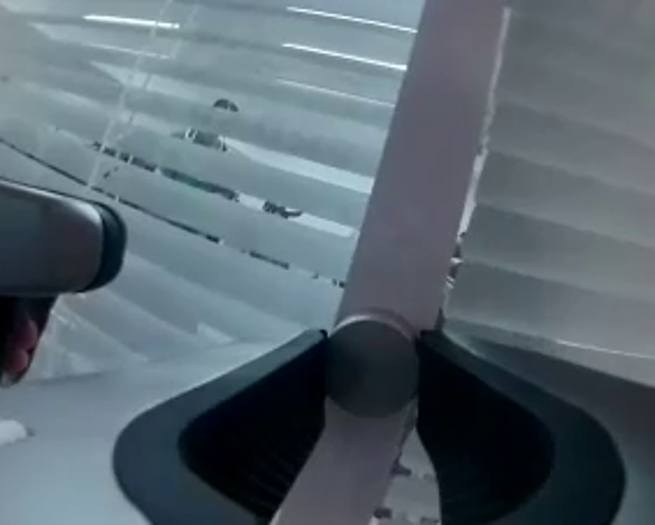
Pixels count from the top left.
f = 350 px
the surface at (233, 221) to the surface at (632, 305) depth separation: 0.055 meters
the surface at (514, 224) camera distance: 0.140 meters
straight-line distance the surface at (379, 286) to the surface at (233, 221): 0.102 meters
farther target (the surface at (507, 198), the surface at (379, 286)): the surface at (507, 198)
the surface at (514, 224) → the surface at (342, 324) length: 0.088 meters
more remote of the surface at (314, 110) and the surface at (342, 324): the surface at (314, 110)
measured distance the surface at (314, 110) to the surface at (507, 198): 0.107 meters
